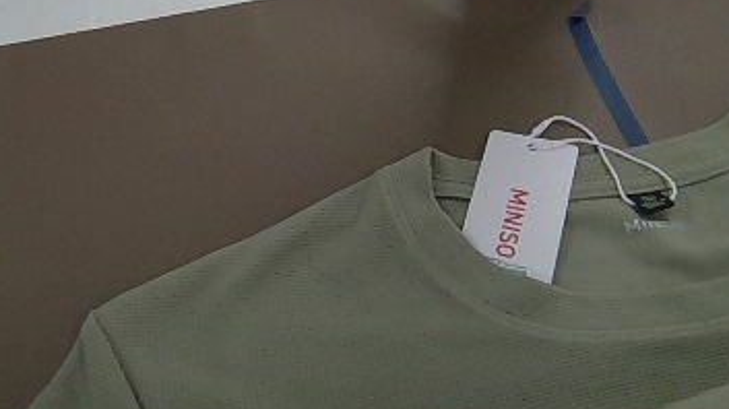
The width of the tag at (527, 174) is 40 mm.
